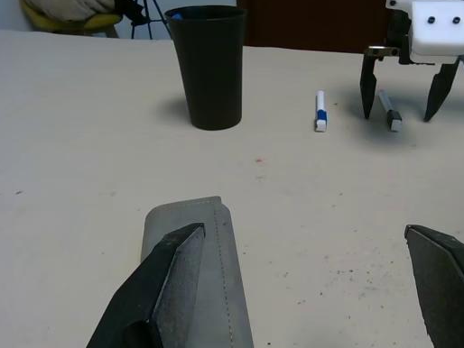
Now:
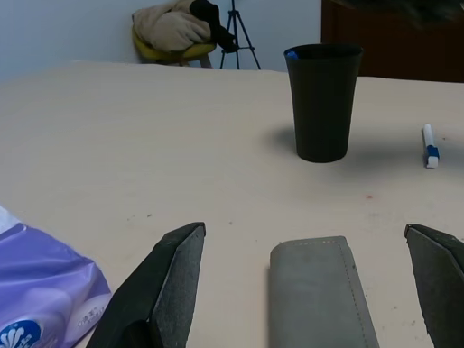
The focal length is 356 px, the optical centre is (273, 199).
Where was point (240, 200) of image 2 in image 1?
[125, 171]
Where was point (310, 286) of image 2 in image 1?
hidden
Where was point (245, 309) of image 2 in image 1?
[117, 279]
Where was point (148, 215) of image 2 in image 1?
[17, 193]
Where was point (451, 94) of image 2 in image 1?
[348, 63]
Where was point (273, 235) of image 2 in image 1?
[157, 204]
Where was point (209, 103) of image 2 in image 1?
[102, 73]
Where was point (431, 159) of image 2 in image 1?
[319, 122]
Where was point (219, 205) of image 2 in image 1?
[101, 177]
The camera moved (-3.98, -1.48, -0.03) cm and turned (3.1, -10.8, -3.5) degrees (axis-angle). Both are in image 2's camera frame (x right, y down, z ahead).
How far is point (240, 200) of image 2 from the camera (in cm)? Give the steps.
In image 1: (125, 171)
Lens distortion: small
With the camera's turn undone = (125, 171) rotated by (-3.1, 10.8, 3.5) degrees = (200, 185)
Disparity in x = 200 − 240 = -40 px
Pixels from centre = 200 − 273 = -73 px
Depth = (focal length × move right − pixels from centre × move ahead) ÷ disparity = (356 × (-3.98) − (-73) × (-0.03)) ÷ (-40) = (-1416.88 − 2.19) ÷ (-40) = -1419.07 ÷ (-40) = 35.5 cm
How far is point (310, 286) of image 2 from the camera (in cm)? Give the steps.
In image 1: hidden, so can't triangulate
Estimated depth ≈ 21.4 cm
